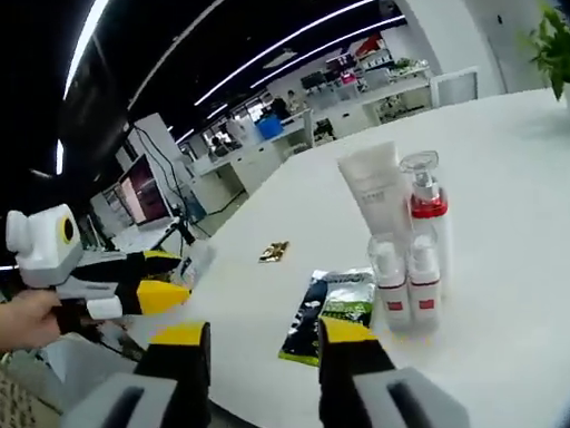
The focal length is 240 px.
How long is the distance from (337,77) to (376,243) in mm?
5042

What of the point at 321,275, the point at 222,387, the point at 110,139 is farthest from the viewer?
the point at 110,139

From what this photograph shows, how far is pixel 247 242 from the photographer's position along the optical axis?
0.627 metres

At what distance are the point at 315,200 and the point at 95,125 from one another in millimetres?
723

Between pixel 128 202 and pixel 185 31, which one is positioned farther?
pixel 185 31

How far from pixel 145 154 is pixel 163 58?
3.026 meters

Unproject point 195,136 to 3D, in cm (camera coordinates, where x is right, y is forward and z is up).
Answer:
(-218.4, 526.7, 193.6)

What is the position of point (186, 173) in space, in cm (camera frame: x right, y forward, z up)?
(-178.1, 395.1, 75.2)

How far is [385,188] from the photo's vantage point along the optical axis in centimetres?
20.7

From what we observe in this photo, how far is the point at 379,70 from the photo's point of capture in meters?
3.766

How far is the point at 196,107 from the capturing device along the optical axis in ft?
16.717

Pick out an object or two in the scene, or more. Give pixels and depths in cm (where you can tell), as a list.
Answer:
- green packet (326,307): 30.5 cm
- white table (531,208)

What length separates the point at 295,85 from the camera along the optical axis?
5.208 m

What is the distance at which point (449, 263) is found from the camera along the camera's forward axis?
0.196 meters

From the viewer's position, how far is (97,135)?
52.9 centimetres

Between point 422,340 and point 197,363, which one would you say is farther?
point 422,340

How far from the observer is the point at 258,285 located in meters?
0.435

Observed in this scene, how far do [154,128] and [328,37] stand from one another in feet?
14.615
